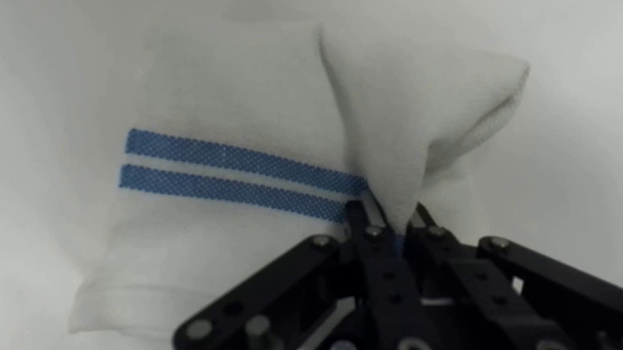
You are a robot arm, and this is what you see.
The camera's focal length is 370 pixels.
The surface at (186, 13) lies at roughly 171 millimeters from the camera.
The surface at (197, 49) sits 174 millimeters from the camera.
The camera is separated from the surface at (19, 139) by 178 millimeters.
